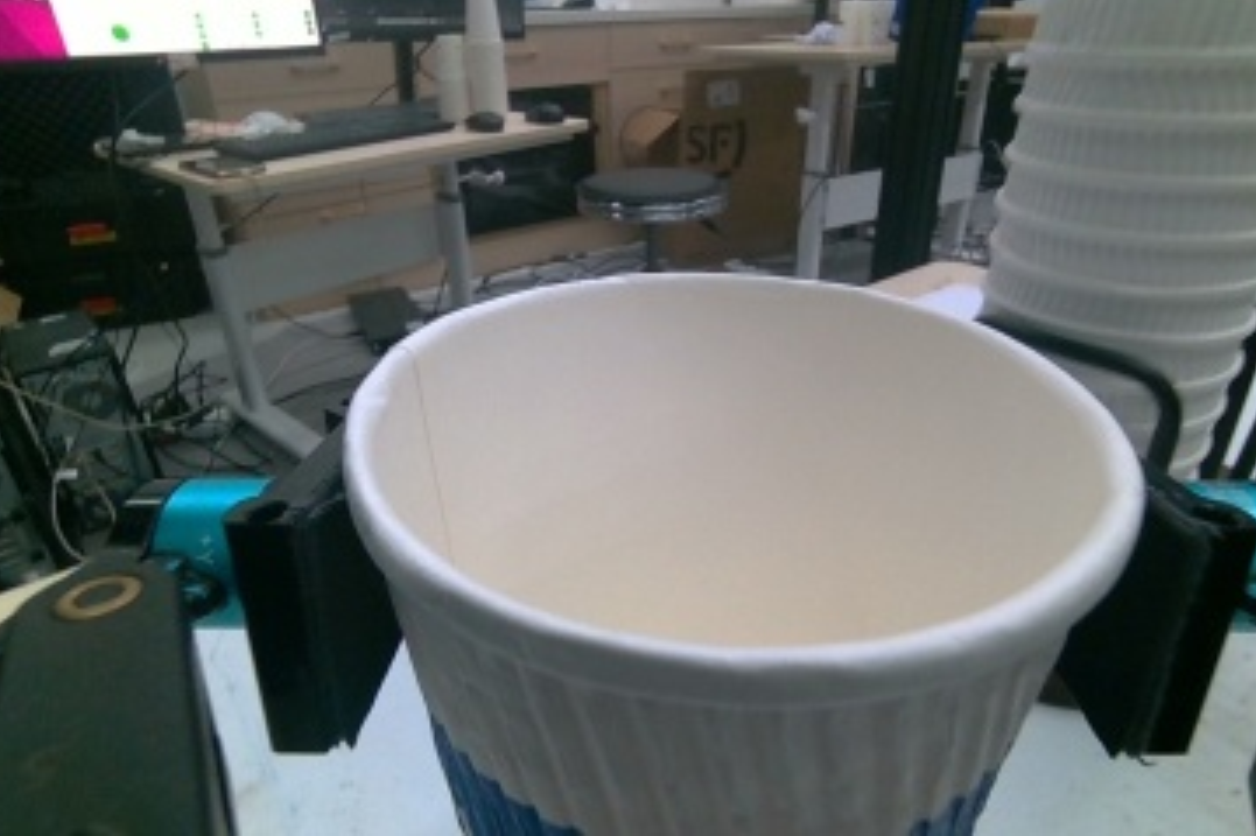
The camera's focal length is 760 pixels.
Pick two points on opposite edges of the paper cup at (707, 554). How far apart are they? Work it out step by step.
Physical span ≈ 5.9 cm
Edges: (376, 554), (1124, 554)
Span in pixels = 1124 - 376 = 748 px
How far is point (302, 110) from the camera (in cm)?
219.3
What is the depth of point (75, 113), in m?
2.216
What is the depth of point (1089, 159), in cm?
20.7
